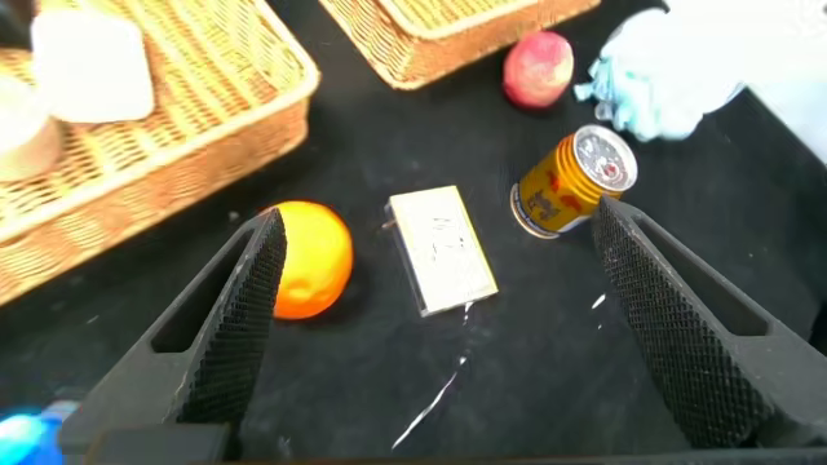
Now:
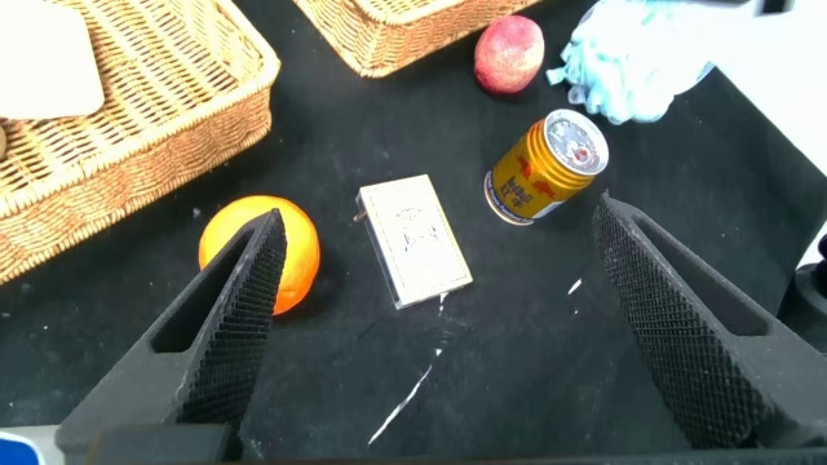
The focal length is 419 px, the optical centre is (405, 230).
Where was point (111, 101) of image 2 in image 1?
[159, 107]
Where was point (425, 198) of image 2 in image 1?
[453, 208]
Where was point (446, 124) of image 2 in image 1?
[474, 137]
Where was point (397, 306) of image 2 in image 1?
[423, 314]
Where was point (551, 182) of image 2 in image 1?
[578, 197]
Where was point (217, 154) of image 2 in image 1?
[256, 160]
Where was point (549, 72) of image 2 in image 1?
[577, 88]
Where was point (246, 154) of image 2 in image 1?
[282, 160]
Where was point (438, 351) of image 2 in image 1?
[462, 360]
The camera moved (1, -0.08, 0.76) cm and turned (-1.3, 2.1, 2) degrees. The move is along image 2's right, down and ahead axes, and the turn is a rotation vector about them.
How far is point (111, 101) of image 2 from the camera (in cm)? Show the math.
In image 1: (159, 107)
Lens distortion: small
With the camera's turn undone = (159, 107) rotated by (1.3, -2.1, -2) degrees = (132, 103)
Parallax in x = 132 − 111 = 21 px
Pixels from centre = 132 − 405 = -273 px
Depth = (focal length × move right − pixels from centre × move ahead) ÷ parallax = (419 × 1 − (-273) × 0.76) ÷ 21 = (419 − (-207.48)) ÷ 21 = 626.48 ÷ 21 = 29.8 cm
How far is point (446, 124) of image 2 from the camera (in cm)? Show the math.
In image 1: (474, 137)
Lens distortion: small
With the camera's turn undone = (474, 137) rotated by (1.3, -2.1, -2) degrees = (455, 125)
Parallax in x = 455 − 446 = 9 px, too small to triangulate
Depth by eye ≈ 40.2 cm
